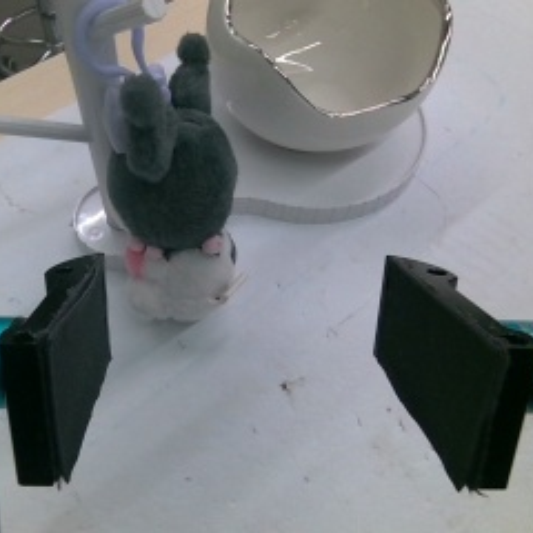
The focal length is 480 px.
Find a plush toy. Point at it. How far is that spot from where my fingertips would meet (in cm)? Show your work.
Where the fingertips would meet: pixel (239, 298), depth ≈ 11.4 cm
Plush toy: pixel (172, 169), depth ≈ 19.1 cm
Ahead = object depth - fingertip depth = 19.1 - 11.4 = 7.7 cm
Right of the fingertips ≈ -2.0 cm
Down from the fingertips ≈ -4.6 cm
Distance = sqrt(ahead^2 + right^2 + down^2) = sqrt(7.7^2 + (-2.0)^2 + (-4.6)^2) = 9.2 cm
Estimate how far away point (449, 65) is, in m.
0.374
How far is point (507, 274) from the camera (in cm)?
27.8
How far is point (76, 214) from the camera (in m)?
0.280
